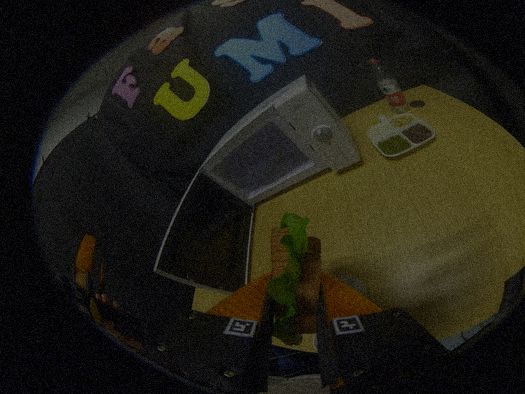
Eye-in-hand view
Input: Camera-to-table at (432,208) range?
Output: About 7 inches
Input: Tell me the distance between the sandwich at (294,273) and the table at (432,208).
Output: About 11 inches
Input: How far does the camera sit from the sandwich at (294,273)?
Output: About 4 inches
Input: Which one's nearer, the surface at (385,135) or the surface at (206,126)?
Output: The surface at (385,135)
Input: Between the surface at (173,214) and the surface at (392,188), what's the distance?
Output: About 52 inches
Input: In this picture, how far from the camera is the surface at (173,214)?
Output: About 47 inches
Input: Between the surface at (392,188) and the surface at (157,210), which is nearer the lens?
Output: The surface at (392,188)
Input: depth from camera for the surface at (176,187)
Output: About 41 inches
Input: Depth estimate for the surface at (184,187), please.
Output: About 41 inches
